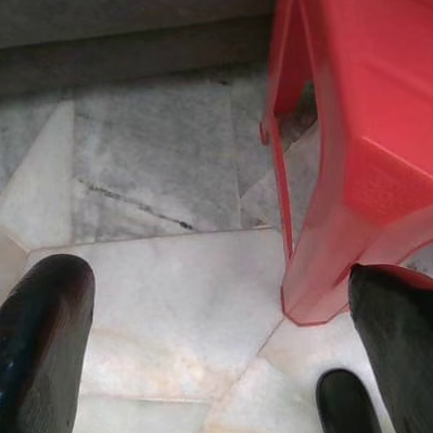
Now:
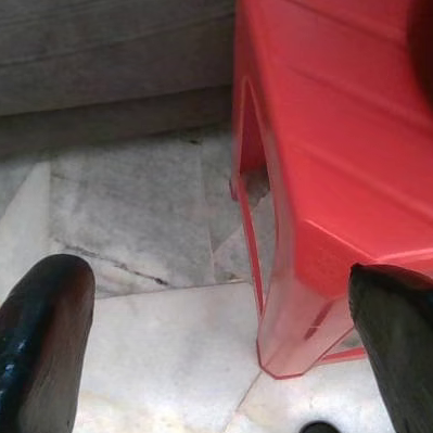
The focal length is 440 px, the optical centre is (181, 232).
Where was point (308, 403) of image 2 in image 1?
[330, 350]
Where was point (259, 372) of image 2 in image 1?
[282, 319]
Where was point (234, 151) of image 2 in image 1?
[269, 89]
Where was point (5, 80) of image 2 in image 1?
[31, 3]
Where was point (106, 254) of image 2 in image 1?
[131, 196]
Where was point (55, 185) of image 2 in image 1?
[79, 124]
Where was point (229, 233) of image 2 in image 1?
[257, 178]
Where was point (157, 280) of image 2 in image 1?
[182, 224]
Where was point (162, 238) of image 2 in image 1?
[187, 181]
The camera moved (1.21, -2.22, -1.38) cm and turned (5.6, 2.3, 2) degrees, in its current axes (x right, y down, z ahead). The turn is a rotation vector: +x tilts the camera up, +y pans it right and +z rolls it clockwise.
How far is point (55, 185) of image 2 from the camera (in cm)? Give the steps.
Same point in image 1: (79, 124)
Lens distortion: small
With the camera's turn undone = (79, 124) rotated by (-5.6, -2.3, -2) degrees = (59, 172)
Disparity in y = 172 - 185 = -13 px
Pixels from centre = 172 - 232 = -60 px
Depth = (focal length · move down - pixels from centre · move ahead) / disparity = (440 · (-2.22) - (-60) · (-1.38)) / (-13) = (-976.8 - 82.8) / (-13) = -1059.6 / (-13) = 81.5 cm
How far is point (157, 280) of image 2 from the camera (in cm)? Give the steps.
Same point in image 1: (182, 224)
Lens distortion: small
With the camera's turn undone = (182, 224) rotated by (-5.6, -2.3, -2) degrees = (165, 267)
Disparity in y = 267 - 280 = -13 px
Pixels from centre = 267 - 232 = 35 px
Depth = (focal length · move down - pixels from centre · move ahead) / disparity = (440 · (-2.22) - 35 · (-1.38)) / (-13) = (-976.8 - (-48.3)) / (-13) = -928.5 / (-13) = 71.4 cm
